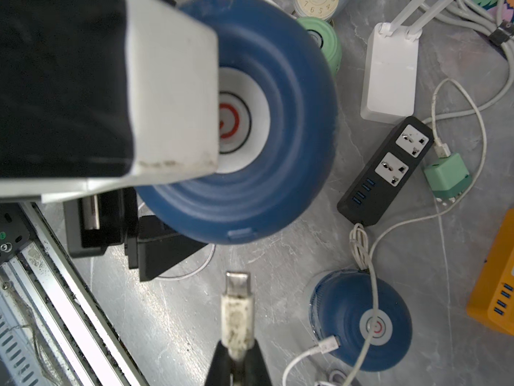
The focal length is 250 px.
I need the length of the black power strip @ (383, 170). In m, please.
around 0.163 m

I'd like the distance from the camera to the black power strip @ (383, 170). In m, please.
0.331 m or so.

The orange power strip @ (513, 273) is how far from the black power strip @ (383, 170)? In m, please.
About 0.196 m.

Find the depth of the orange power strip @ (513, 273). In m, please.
It's 0.307 m away.

